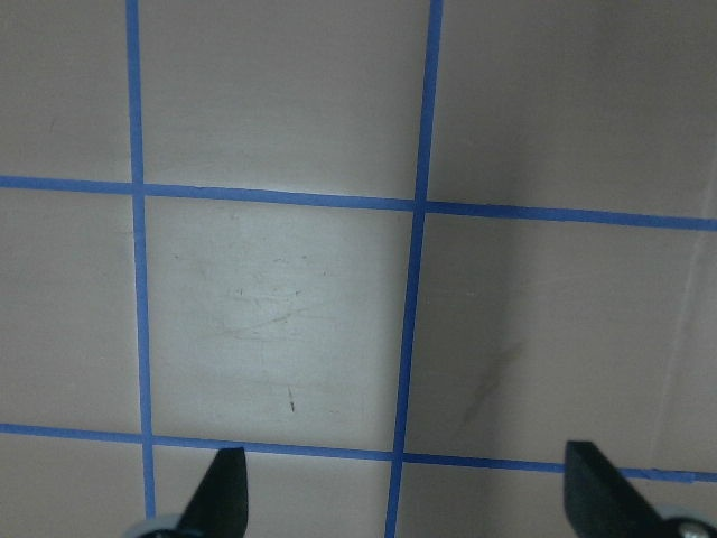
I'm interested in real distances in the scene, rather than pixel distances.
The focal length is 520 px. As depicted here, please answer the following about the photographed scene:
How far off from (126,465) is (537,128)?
490mm

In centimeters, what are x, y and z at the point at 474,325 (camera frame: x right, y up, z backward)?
(9.9, -5.1, -46.2)

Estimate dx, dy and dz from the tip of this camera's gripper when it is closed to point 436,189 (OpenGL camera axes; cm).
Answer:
(4.9, 12.4, -27.5)

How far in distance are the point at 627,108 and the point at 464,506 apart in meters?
0.389

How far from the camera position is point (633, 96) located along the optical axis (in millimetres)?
415

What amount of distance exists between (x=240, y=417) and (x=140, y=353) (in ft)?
0.358

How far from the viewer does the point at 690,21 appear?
401 millimetres

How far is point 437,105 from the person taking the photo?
0.420 meters

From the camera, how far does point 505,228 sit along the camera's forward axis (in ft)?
1.449

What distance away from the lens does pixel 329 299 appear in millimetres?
460

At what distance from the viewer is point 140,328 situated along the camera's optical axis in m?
0.471

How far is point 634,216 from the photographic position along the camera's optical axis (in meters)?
0.437

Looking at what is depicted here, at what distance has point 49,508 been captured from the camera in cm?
51.8

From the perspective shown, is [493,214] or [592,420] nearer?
[493,214]

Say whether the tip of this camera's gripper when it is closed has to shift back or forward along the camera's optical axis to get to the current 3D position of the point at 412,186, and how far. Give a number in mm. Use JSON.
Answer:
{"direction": "forward", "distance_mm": 275}

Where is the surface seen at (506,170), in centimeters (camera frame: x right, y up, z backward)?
(11.9, 8.1, -43.1)

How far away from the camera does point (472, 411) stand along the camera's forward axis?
0.481m

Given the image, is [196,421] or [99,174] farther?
[196,421]

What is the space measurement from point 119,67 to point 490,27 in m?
0.299

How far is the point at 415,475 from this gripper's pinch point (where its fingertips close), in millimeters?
368

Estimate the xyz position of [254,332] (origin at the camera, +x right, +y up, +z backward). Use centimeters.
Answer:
(-9.8, -5.8, -46.9)

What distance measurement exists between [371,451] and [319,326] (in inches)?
5.24

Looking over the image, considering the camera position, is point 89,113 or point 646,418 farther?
point 646,418

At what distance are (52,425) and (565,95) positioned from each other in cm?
55.1

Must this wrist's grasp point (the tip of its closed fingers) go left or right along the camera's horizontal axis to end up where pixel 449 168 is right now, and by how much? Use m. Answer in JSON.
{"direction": "right", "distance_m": 0.060}
